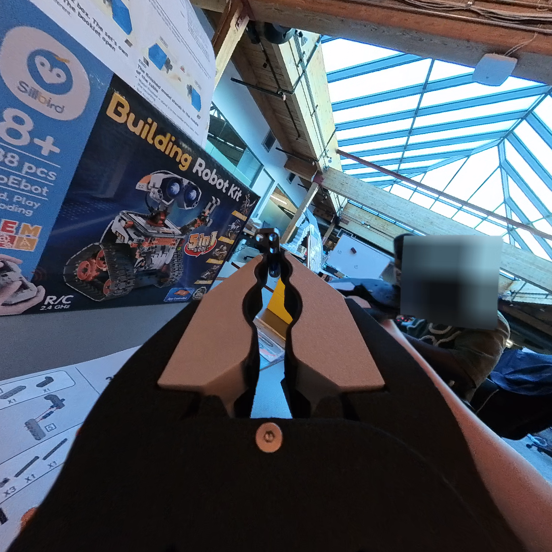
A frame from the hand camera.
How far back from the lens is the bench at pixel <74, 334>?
224 millimeters.
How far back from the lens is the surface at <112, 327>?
259 millimeters.
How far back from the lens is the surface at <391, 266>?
4778 millimeters.
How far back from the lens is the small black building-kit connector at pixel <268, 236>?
138 millimeters.
